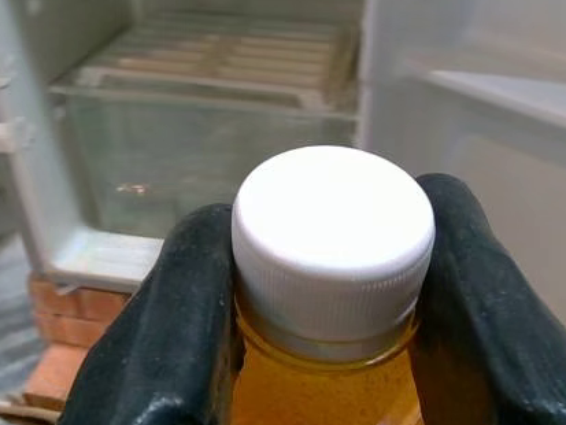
the point at column 219, row 61 camera distance: 70 centimetres.
the point at column 398, row 343 compared to the point at column 37, row 162, nearer: The point at column 398, row 343.
the point at column 2, row 396 depth estimate: 87 centimetres.
depth of the point at column 107, row 218: 80 centimetres.
